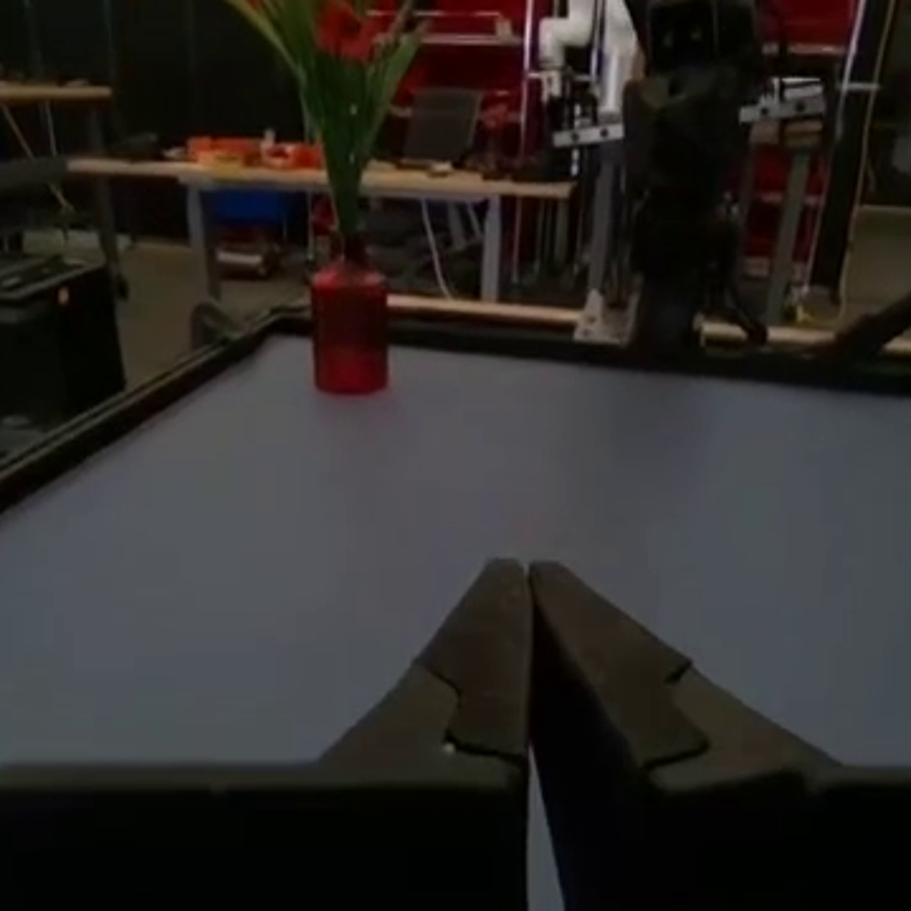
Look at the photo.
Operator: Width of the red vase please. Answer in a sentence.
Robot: The red vase measures 2.3 inches across.
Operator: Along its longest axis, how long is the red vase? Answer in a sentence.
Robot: From one end to the other, the red vase is roughly 4.7 inches.
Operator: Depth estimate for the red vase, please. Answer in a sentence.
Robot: The depth of the red vase is 24.3 inches.
